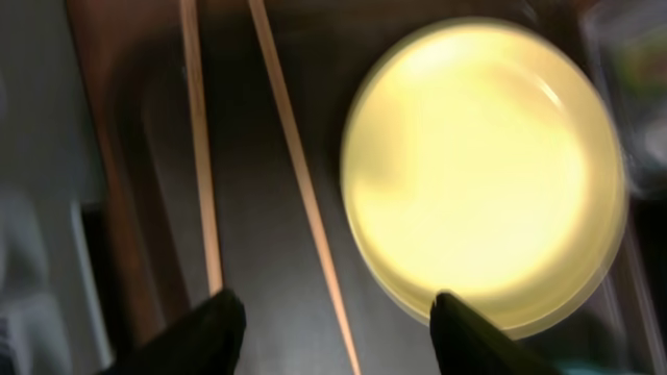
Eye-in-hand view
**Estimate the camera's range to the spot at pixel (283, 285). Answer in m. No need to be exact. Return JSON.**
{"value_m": 0.20}

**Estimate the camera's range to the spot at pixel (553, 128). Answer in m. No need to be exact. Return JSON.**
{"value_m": 0.23}

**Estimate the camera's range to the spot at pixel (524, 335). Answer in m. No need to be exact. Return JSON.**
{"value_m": 0.22}

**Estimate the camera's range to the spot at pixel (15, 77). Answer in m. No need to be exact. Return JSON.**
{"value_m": 0.14}

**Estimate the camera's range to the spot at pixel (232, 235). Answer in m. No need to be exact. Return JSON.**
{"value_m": 0.19}

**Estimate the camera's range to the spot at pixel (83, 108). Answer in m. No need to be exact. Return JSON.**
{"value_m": 0.18}

